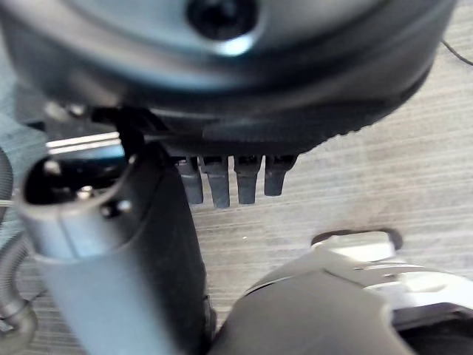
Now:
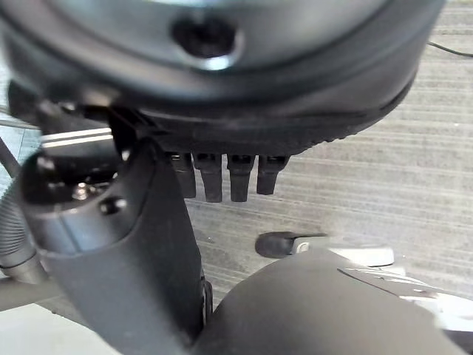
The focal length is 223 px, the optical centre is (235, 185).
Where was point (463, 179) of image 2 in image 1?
[375, 168]
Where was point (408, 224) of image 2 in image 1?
[342, 217]
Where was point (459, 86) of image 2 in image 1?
hidden
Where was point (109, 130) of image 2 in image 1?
moved
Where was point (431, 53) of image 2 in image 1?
hidden
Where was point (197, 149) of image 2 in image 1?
on the gripper
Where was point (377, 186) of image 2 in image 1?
[308, 189]
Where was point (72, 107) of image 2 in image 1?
moved
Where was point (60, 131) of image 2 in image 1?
moved
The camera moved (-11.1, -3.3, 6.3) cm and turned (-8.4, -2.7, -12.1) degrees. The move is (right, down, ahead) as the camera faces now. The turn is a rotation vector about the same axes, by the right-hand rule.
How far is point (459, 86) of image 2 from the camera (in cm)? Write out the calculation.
Same point in image 1: hidden, so can't triangulate
Estimated depth ≈ 51.7 cm
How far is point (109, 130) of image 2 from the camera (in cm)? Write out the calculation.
Same point in image 1: it moved, so can't triangulate
Estimated depth ≈ 5.1 cm
